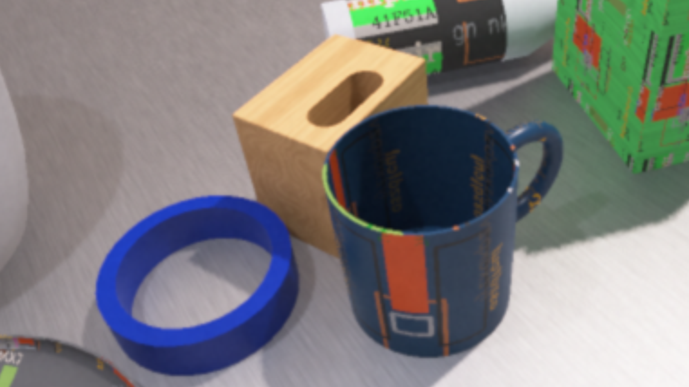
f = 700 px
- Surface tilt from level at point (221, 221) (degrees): 90
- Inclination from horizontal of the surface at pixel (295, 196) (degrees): 90
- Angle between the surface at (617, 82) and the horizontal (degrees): 90
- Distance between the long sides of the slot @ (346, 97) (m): 0.021
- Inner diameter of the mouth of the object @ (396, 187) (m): 0.078
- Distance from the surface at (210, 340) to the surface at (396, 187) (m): 0.114
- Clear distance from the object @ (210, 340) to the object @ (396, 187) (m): 0.025
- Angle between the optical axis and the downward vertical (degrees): 47
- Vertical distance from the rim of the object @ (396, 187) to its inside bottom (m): 0.079
